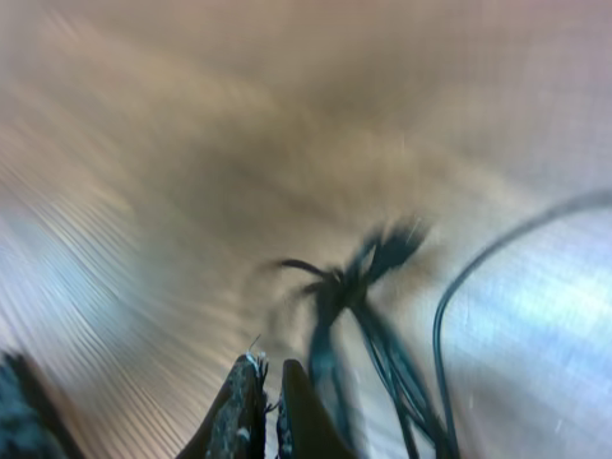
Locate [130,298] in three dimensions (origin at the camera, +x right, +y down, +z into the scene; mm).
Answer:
(-168, 66, 385)

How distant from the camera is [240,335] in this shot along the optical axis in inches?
12.79

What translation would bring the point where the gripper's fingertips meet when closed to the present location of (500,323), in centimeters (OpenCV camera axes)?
(12.3, 2.2, 16.0)

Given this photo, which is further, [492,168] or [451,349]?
[492,168]

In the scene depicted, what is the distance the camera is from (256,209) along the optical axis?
353mm

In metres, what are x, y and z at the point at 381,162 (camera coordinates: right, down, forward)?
(0.057, -0.051, 0.317)

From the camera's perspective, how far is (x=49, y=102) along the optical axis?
0.556 m

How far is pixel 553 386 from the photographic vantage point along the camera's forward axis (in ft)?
0.773

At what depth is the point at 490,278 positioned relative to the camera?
0.866ft

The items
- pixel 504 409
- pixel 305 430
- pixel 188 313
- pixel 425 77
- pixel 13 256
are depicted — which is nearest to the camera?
pixel 305 430

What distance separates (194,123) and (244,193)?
0.363 feet

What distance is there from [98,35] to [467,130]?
1.690 feet

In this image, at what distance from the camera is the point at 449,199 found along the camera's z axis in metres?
0.288

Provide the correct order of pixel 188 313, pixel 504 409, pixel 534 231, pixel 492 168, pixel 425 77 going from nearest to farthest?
pixel 504 409, pixel 534 231, pixel 492 168, pixel 425 77, pixel 188 313

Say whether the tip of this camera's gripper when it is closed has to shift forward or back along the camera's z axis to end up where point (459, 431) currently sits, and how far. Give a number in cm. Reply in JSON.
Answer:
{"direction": "forward", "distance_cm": 15.3}

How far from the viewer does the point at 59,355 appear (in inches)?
15.93

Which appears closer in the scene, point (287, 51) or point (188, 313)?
point (188, 313)

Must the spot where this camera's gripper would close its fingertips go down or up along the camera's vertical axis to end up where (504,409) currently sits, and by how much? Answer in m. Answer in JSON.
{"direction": "down", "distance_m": 0.068}

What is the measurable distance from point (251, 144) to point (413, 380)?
0.237m

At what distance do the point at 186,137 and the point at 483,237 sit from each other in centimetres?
29.3

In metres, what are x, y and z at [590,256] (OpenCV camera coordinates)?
(0.163, 0.016, 0.246)

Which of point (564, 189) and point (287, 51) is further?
point (287, 51)

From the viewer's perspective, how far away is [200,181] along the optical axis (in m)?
0.390

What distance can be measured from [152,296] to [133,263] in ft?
0.150

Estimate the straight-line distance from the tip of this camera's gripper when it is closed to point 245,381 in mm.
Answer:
19

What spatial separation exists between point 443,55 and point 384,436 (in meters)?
0.275

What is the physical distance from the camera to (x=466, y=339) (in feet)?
0.853
